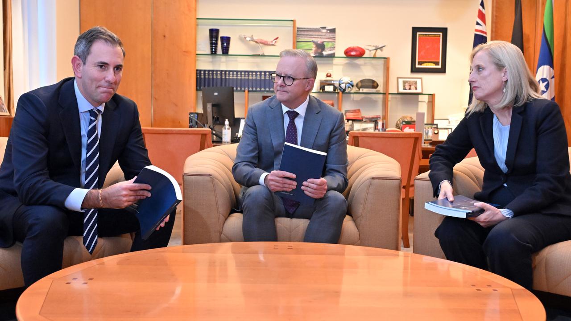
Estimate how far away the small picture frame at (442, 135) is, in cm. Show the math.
Edges: (432, 131), (451, 131)
Actual size ≈ 20.4 cm
Size in pixels = 451 - 432 = 19 px
Focal length ≈ 520 px
Depth = focal length × actual size / size in pixels = 520 × 20.4 / 19 = 558.3 cm
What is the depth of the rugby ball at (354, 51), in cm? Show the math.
Edges: (343, 51), (365, 51)
Actual size ≈ 25.7 cm
Size in pixels = 365 - 343 = 22 px
Depth = focal length × actual size / size in pixels = 520 × 25.7 / 22 = 607.5 cm
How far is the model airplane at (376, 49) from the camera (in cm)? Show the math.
Edges: (365, 47), (385, 47)
Actual size ≈ 23.8 cm
Size in pixels = 385 - 365 = 20 px
Depth = focal length × actual size / size in pixels = 520 × 23.8 / 20 = 618.8 cm
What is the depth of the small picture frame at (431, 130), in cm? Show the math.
Edges: (431, 123), (431, 140)
Actual size ≈ 16.5 cm
Size in pixels = 140 - 123 = 17 px
Depth = focal length × actual size / size in pixels = 520 × 16.5 / 17 = 504.7 cm
